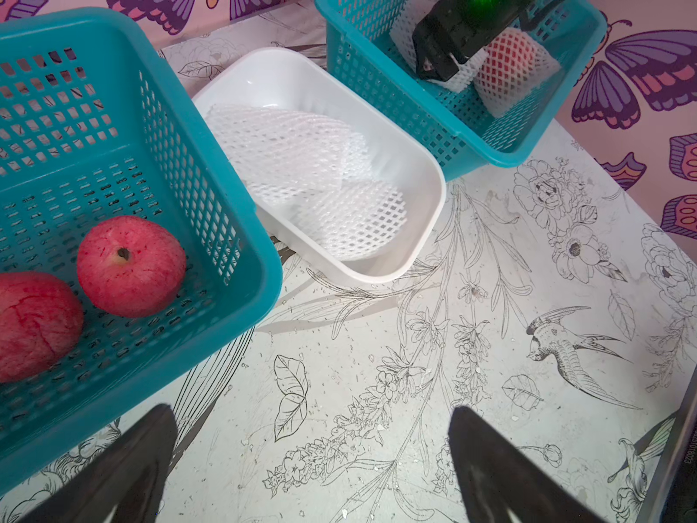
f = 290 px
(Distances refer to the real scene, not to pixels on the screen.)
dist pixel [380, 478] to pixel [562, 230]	38 cm
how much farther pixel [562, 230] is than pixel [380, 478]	17 cm
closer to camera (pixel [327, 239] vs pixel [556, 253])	pixel [327, 239]
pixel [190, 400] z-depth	23 cm
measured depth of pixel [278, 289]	18 cm
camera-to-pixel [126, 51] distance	21 cm
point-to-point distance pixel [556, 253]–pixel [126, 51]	52 cm
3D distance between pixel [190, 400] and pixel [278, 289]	14 cm
